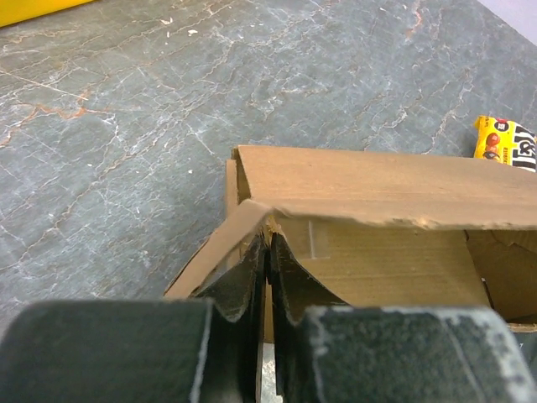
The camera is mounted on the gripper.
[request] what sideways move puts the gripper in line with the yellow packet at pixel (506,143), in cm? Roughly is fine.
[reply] right: 22
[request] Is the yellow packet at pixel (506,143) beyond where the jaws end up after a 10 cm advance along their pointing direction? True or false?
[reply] true
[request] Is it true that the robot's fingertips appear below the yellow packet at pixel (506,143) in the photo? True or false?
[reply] true
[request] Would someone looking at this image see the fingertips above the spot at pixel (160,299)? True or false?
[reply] true
